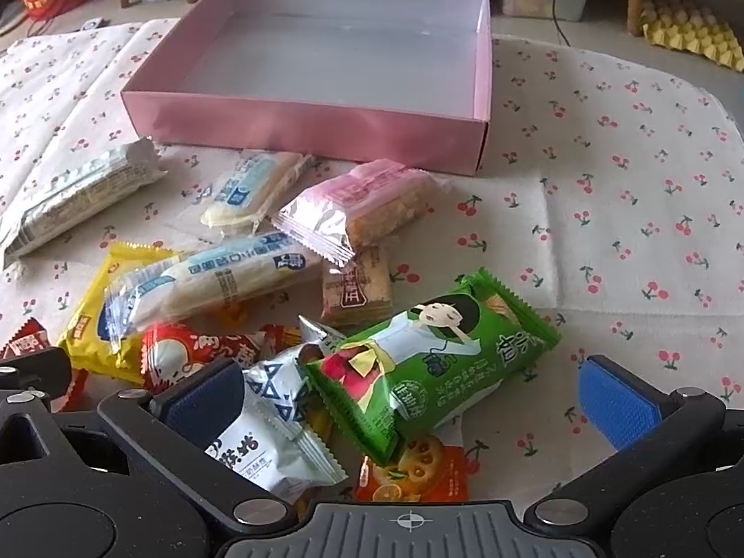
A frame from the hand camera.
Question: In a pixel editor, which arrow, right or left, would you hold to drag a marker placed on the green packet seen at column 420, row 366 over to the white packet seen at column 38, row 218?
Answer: left

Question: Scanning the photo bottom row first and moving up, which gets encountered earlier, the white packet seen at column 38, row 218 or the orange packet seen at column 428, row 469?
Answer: the orange packet

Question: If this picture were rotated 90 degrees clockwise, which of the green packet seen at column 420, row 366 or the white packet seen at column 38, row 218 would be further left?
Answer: the green packet

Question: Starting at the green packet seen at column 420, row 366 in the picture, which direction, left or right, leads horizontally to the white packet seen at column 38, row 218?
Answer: left

